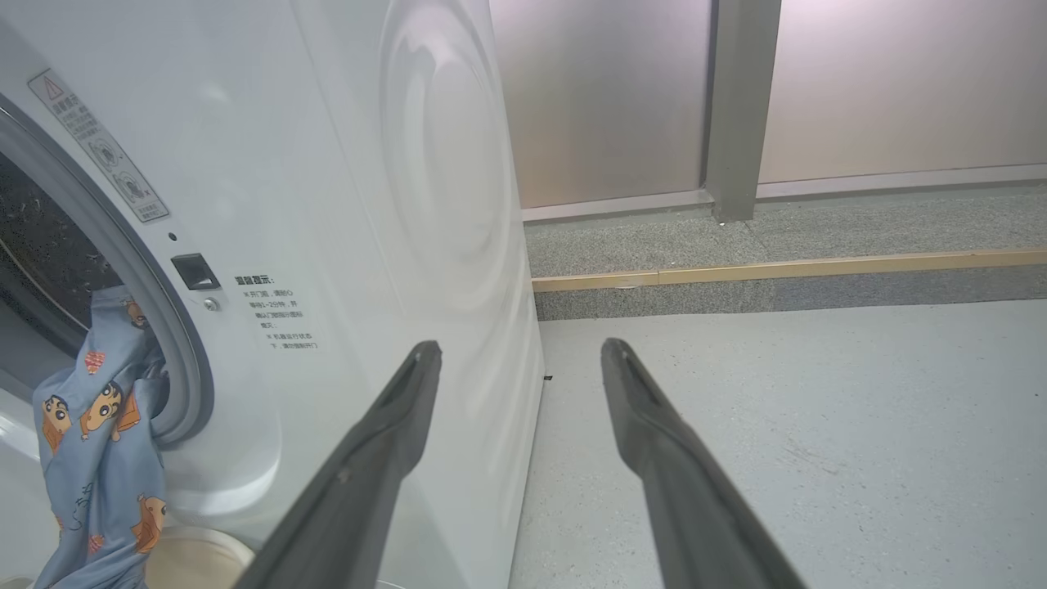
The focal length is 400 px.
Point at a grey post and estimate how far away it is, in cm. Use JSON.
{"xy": [743, 42], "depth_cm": 81.7}
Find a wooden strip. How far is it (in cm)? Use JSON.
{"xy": [717, 275], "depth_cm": 85.1}
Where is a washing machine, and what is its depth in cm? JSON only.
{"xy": [256, 156], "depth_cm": 16.7}
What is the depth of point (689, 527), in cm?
6.4
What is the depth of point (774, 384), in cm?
69.7
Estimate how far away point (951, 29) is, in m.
0.794
